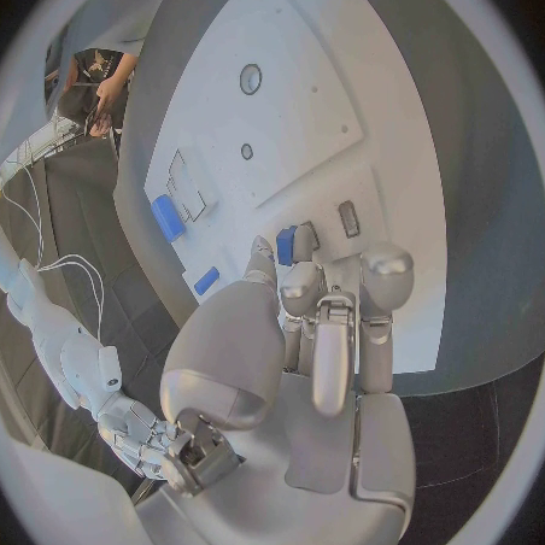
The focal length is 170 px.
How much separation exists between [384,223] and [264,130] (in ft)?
0.37

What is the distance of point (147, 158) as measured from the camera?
222 millimetres

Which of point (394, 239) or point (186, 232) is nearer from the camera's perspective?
point (394, 239)

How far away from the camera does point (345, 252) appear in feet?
0.43

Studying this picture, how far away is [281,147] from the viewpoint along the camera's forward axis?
0.380 ft

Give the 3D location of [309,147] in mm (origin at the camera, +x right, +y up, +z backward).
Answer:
(28, 74, -106)

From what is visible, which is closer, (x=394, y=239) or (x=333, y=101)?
(x=333, y=101)

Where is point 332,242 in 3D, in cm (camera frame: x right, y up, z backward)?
(5.1, 2.0, -13.4)

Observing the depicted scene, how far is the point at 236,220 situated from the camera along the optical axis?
0.581 ft

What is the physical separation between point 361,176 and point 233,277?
0.572 feet

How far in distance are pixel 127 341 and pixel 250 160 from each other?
1.09 metres

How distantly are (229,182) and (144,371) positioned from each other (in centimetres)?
111.3

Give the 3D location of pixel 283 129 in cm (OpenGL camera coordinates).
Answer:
(0.9, 8.9, -10.8)

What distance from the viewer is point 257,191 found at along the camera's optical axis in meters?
0.14

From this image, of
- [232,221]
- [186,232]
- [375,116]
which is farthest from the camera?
[186,232]

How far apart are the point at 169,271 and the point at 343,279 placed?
399 mm

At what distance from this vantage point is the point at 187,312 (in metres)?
0.42

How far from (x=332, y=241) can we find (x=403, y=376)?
195mm

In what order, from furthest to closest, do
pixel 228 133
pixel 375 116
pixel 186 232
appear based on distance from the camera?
pixel 186 232 > pixel 228 133 > pixel 375 116

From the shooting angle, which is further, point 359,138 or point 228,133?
point 228,133

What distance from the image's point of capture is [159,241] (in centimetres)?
32.5

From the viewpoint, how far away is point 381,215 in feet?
0.34

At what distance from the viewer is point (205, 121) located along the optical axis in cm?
13.6
